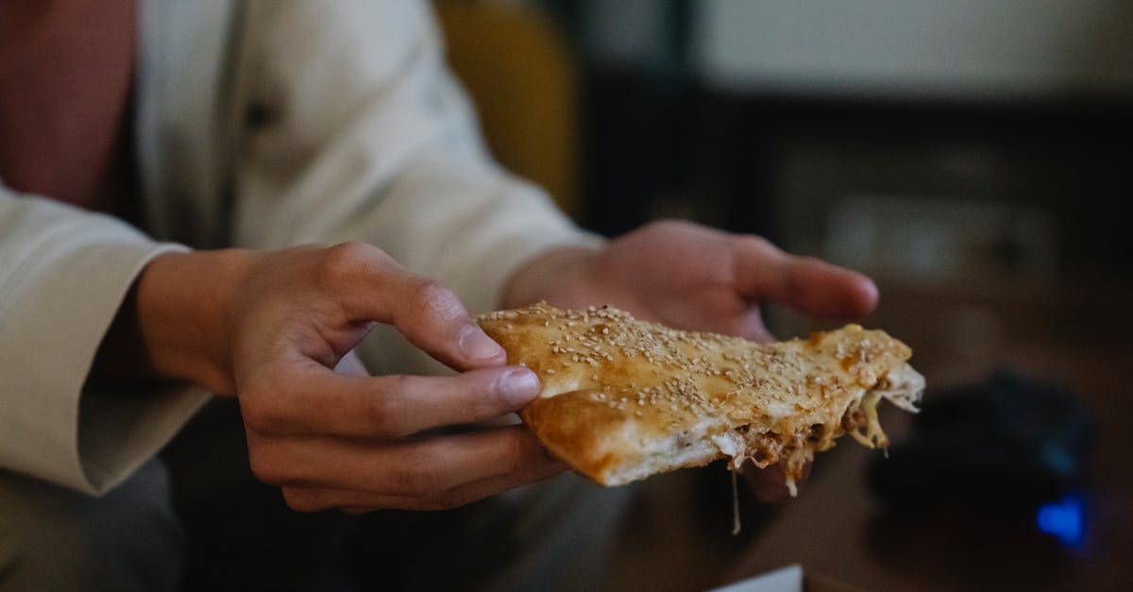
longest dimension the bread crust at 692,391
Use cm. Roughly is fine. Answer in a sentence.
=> The true length of the bread crust at 692,391, not its pixel size, is 14 cm.
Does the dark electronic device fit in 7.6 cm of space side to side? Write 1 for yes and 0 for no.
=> 1
